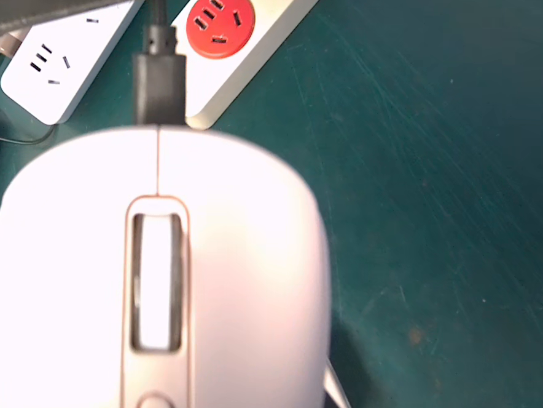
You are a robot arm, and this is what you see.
Judging by depth only, is pixel [272, 47] nearer to the viewer than pixel [190, 288]? (yes/no) -> no
Say how far pixel [433, 268] is from pixel [115, 308]. In cm, please. -> 19.3
Work out how far pixel [433, 268] is from the camera's viewpoint. In cm, please. -> 22.9
How far is pixel [428, 78] beyond pixel [132, 161] as seen from the camera? In cm, please. -> 17.2
